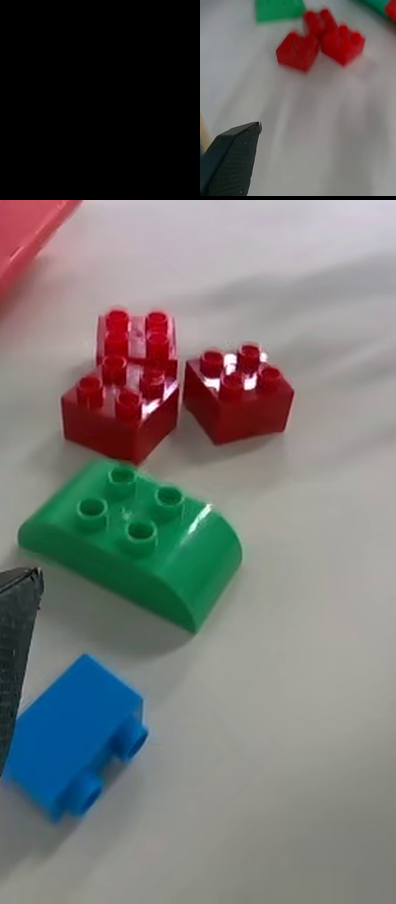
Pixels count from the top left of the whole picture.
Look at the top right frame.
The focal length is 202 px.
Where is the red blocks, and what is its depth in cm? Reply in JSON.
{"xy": [298, 50], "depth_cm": 18.3}
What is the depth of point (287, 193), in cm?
13.3
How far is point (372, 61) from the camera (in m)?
0.20
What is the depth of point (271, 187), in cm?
13.5
